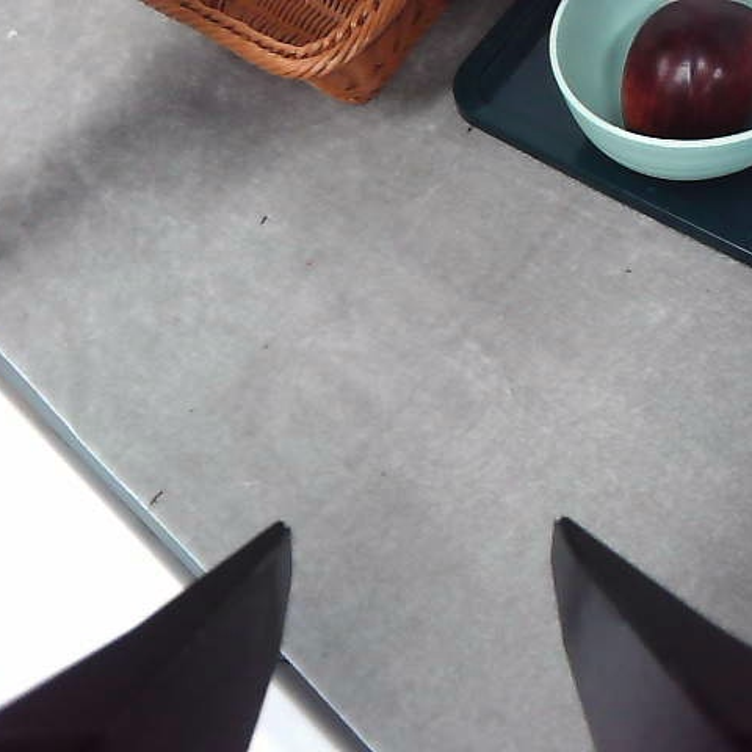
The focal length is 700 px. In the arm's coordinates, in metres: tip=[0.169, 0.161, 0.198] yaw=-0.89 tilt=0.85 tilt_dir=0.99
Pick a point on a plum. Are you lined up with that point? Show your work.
Plum: pixel (699, 66)
Where the gripper would land if it went straight down: (564, 632)
Error right in the picture: about 0.077 m
Error up in the picture: about 0.200 m
Picture right, in the arm's axes = (cos(yaw), sin(yaw)) = (cos(-0.89), sin(-0.89)) = (0.629, -0.777)
Picture up, in the arm's axes = (-sin(yaw), cos(yaw)) = (0.777, 0.629)
Move = error right * picture right + error up * picture up = 0.077 * (0.629, -0.777) + 0.200 * (0.777, 0.629) = (0.204, 0.066) m
New position = tip + move = (0.169, 0.161) + (0.204, 0.066) = (0.373, 0.227) m
Length of the move = sqrt(0.204^2 + 0.066^2) = 0.214 m
Lined up (within 0.02 m)? 0.214 >= 0.02, so no
